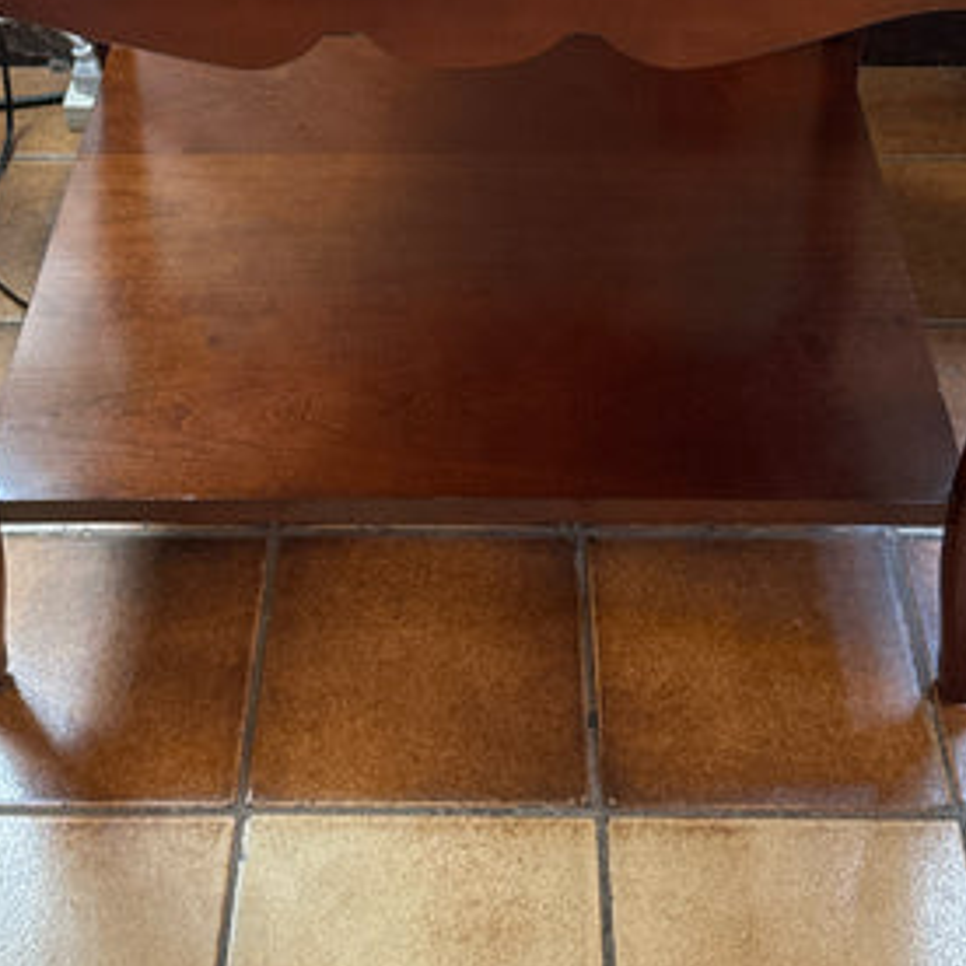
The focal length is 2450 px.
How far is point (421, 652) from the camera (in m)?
1.338
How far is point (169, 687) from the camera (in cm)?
132.0
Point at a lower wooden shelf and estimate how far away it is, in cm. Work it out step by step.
Pixel: (477, 302)
Edge pixels: (36, 302), (911, 302)
Apparent size = 911 − 36 = 875 px
Physical size ≈ 48.9 cm
Depth = focal length × physical size / apparent size = 2450 × 48.9 / 875 = 136.9 cm
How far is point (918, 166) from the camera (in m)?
1.666
